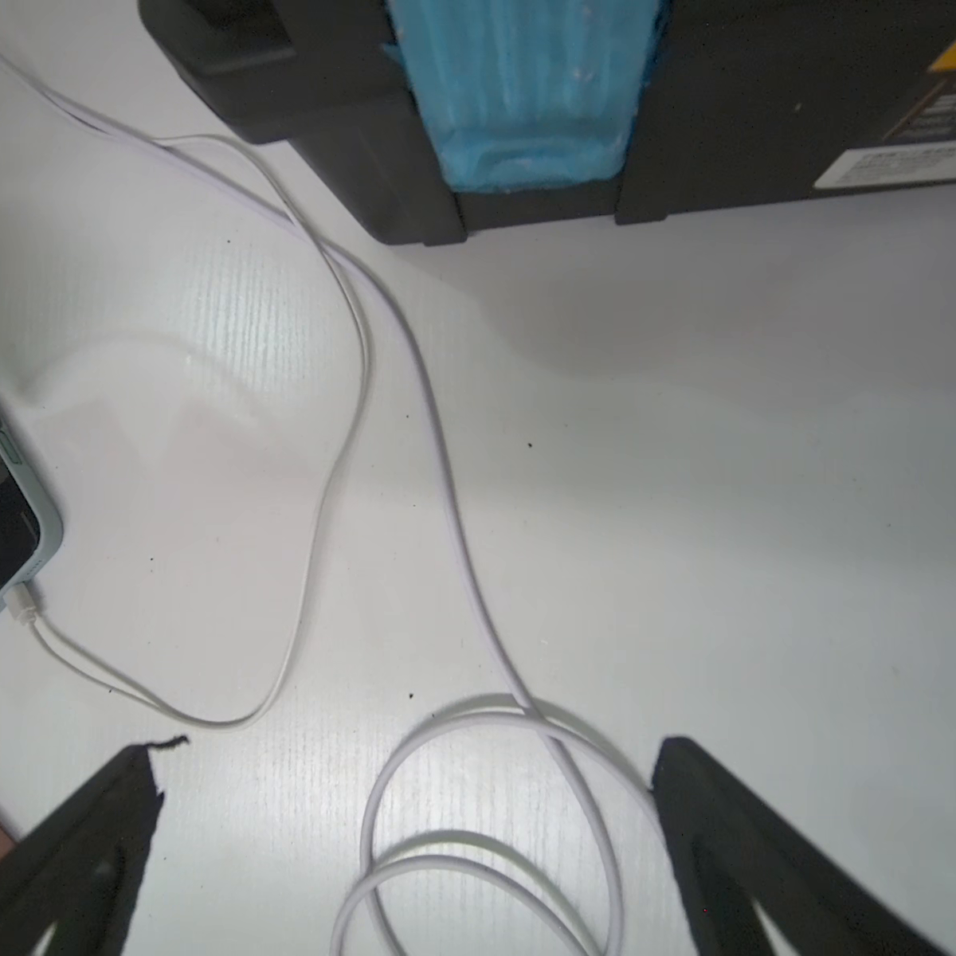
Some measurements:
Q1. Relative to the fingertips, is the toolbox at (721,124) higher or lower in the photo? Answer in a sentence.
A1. In the photo, the toolbox at (721,124) appears higher than the fingertips.

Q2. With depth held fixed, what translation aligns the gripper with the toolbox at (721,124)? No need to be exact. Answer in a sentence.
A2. Move 8 cm to the right and 10 cm up.

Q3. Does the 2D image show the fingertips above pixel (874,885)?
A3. Yes.

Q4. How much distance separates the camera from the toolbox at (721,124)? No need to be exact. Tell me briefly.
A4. Depth: 14 cm.

